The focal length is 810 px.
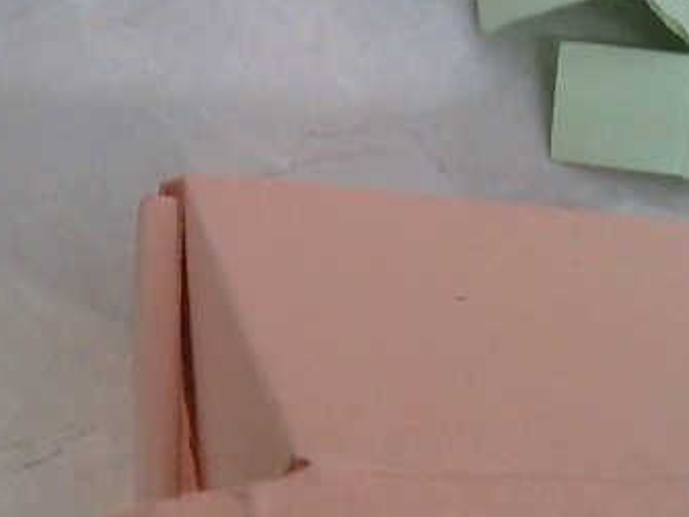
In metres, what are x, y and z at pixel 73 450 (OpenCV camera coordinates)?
(-0.053, 0.037, 0.151)

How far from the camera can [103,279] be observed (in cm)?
16.5

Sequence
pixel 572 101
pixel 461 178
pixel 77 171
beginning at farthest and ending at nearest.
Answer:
pixel 572 101 → pixel 461 178 → pixel 77 171

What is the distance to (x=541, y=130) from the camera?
9.84 inches

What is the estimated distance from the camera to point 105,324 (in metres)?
0.162

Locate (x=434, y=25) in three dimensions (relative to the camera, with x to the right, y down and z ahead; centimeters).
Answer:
(2.5, -6.6, 24.1)

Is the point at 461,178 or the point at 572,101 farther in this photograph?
the point at 572,101

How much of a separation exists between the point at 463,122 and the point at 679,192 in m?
0.084

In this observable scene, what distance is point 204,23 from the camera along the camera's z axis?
19.9 centimetres

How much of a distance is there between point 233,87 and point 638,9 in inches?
5.12

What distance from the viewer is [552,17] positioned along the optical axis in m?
0.257

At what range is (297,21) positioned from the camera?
21.5cm

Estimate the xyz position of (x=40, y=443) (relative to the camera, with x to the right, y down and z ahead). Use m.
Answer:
(-0.059, 0.036, 0.148)

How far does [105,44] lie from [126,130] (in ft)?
0.071

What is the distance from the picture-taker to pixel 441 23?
0.794ft

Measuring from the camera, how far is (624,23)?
0.254 meters

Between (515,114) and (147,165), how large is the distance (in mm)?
117

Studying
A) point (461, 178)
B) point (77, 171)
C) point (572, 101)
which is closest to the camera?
point (77, 171)

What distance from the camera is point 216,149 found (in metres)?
0.190

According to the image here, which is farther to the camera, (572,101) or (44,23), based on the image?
(572,101)
